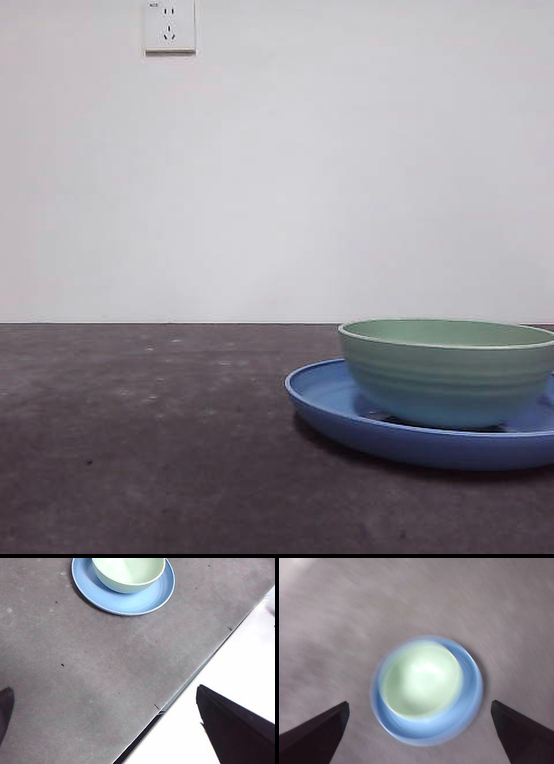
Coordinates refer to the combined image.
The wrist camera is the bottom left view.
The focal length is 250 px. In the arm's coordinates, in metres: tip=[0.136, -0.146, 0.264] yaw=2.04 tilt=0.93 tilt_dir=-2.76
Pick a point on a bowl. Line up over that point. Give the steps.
Bowl: at (127, 560)
Spot straight below the gripper: (87, 755)
Gap right in the picture ≈ 0.069 m
Gap up in the picture ≈ 0.363 m
Picture right, in the arm's axes = (cos(yaw), sin(yaw)) = (cos(2.04), sin(2.04)) = (-0.452, 0.892)
Picture up, in the arm's axes = (-sin(yaw), cos(yaw)) = (-0.892, -0.452)
Move = gap right × picture right + gap up × picture up = 0.069 × (-0.452, 0.892) + 0.363 × (-0.892, -0.452) = (-0.355, -0.103) m
Target = tip + move = (0.136, -0.146) + (-0.355, -0.103) = (-0.219, -0.249) m
Length of the move = √((-0.355)² + (-0.103)²) = 0.370 m
Lined up before moving (within 0.02 m)? 0.370 ≥ 0.02, so no
